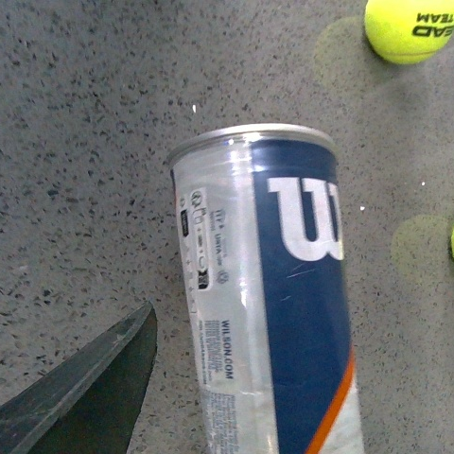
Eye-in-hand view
Operator: Give a pixel on the can, and its distance along the optical axis in centimetres.
Robot: (270, 294), 12 cm
